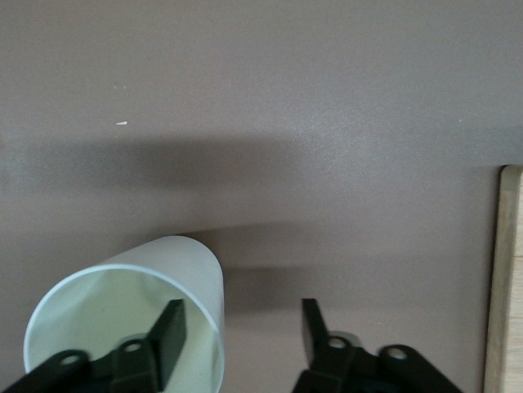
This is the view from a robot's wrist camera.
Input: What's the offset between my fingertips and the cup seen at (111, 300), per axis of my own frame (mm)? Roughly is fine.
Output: Roughly 71 millimetres to the left, 4 millimetres up and 7 millimetres forward.
